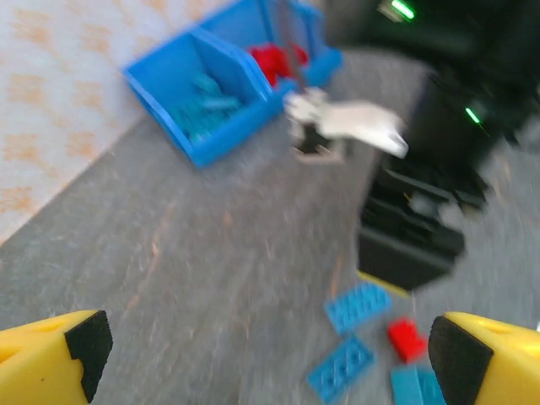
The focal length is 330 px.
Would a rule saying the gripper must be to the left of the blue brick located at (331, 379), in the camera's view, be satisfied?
Yes
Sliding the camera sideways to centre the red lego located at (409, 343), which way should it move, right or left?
Right
